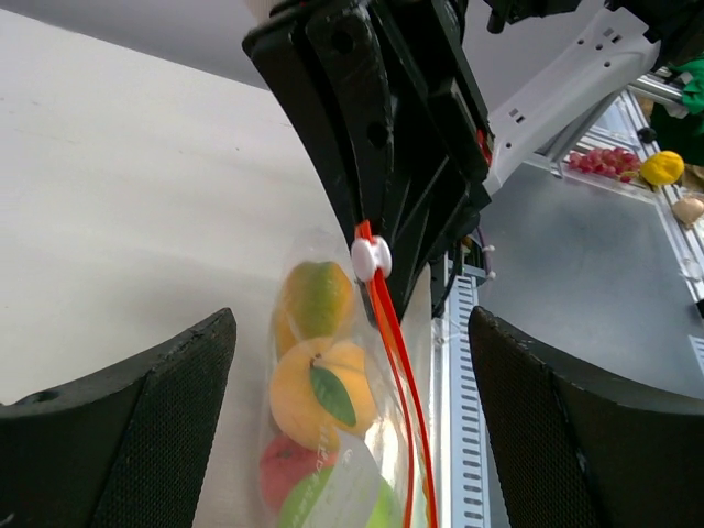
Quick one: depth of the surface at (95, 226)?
Looks like 45.6 centimetres.
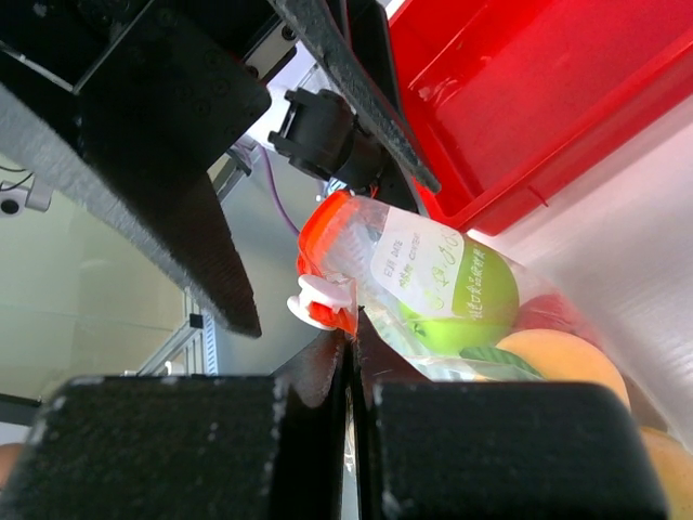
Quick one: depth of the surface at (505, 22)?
Looks like 43.0 centimetres.
